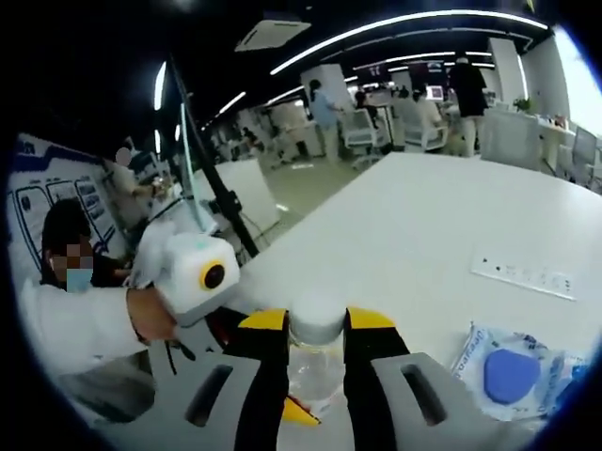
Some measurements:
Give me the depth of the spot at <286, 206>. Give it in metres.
roughly 2.511 m
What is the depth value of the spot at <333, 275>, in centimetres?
roughly 36.9 cm
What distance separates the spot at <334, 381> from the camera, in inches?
roughly 7.8 in
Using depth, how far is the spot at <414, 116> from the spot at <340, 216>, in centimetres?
roughly 229.8 cm
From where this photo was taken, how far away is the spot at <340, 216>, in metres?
roughly 0.536 m
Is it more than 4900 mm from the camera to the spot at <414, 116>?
no
